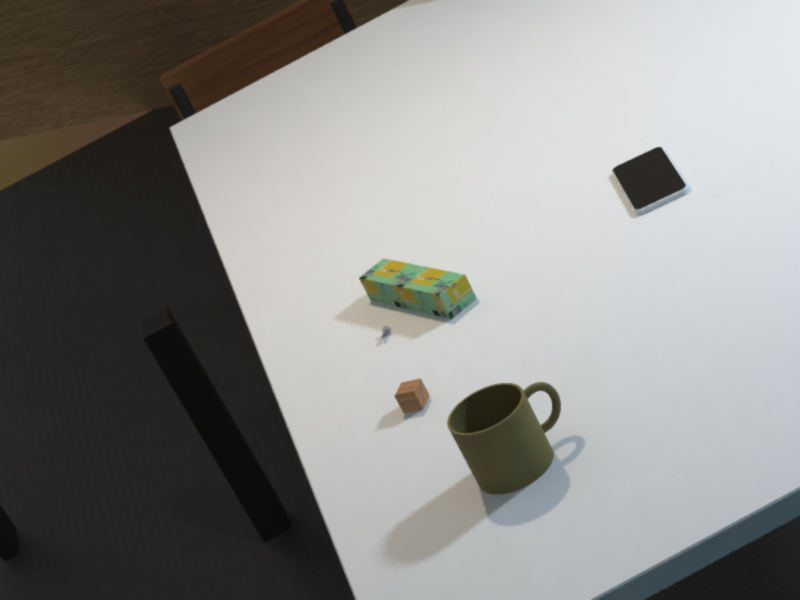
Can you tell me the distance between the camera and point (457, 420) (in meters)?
2.204

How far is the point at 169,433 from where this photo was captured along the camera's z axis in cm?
475.6

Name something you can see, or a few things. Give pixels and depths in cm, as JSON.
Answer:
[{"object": "cube", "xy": [412, 395], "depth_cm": 240.3}, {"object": "phone", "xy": [650, 180], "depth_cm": 264.4}]

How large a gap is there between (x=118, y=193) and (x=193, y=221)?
1.912 feet

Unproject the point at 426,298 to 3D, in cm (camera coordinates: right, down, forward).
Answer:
(3.4, -0.2, 259.3)

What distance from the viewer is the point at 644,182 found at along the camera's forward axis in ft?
8.684

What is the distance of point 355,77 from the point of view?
3.518 meters

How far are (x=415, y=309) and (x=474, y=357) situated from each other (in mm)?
196

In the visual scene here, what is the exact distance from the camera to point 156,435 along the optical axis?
4777mm

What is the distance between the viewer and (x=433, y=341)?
254.8 cm

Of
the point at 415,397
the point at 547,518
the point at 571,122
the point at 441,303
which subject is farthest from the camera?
the point at 571,122

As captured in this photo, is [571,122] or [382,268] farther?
[571,122]

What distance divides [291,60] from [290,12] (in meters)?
0.102

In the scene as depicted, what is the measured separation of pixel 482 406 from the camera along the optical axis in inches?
87.46

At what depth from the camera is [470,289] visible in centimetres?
258.7

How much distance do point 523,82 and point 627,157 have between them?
44.0cm

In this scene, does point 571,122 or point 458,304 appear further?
point 571,122

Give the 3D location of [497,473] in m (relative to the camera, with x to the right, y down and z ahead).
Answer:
(0.105, 0.186, 2.162)
